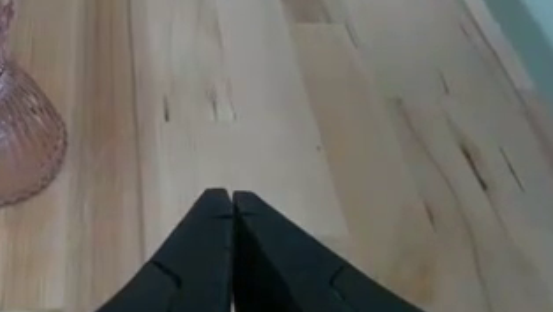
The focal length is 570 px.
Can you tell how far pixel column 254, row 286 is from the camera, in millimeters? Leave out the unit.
85

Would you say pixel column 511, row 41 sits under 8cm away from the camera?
No.

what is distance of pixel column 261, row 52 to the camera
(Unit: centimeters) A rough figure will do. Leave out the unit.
34

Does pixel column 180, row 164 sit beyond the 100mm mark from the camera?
Yes.

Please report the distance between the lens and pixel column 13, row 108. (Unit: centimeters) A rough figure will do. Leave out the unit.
24

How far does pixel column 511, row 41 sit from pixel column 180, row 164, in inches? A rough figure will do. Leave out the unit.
6

